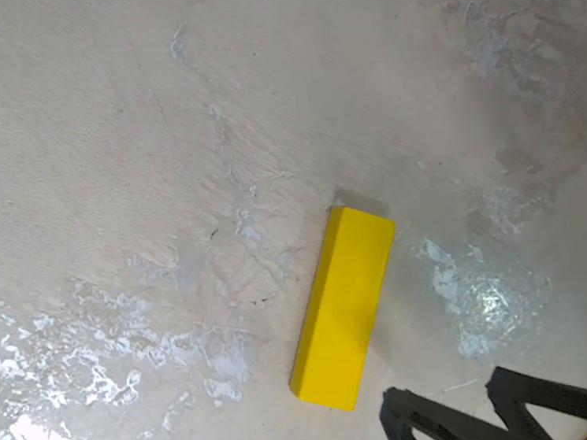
Relative to the camera, the spot at pixel <72, 382> sits at a depth of 23 cm.
In this image, the depth of the spot at pixel <305, 71> is roughly 27 cm.
Measured from the camera, the spot at pixel <394, 260> is 29 cm away.
Looking through the camera, the spot at pixel <351, 227> is about 26 cm away.
